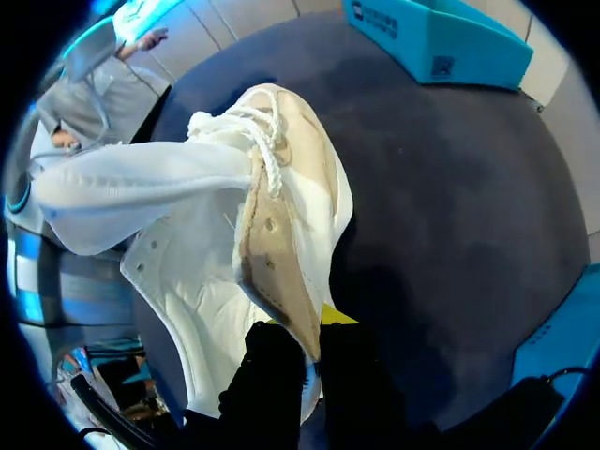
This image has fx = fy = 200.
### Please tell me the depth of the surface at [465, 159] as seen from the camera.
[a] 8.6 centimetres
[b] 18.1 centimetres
[b] 18.1 centimetres

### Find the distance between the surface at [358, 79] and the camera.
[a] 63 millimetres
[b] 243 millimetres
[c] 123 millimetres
[b] 243 millimetres

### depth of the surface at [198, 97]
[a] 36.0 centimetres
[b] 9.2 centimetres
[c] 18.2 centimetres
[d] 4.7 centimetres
[a] 36.0 centimetres

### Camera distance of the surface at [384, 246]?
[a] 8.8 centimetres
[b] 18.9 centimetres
[b] 18.9 centimetres

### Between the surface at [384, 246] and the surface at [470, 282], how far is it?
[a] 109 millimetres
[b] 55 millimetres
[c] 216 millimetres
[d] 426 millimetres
[a] 109 millimetres

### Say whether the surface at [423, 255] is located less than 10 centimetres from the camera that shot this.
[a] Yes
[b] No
[b] No

